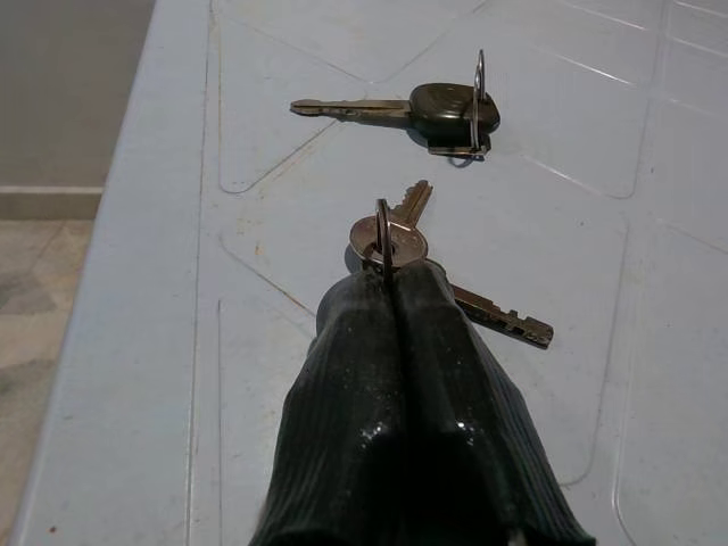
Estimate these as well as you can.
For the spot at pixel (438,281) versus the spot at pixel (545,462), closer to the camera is the spot at pixel (545,462).
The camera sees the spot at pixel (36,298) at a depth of 897 millimeters.
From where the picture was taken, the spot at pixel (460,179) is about 158 millimeters away.
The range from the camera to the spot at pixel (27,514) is 82 millimeters.
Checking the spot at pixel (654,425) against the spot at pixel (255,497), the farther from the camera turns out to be the spot at pixel (654,425).
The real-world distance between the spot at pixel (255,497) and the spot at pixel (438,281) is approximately 54 millimeters.
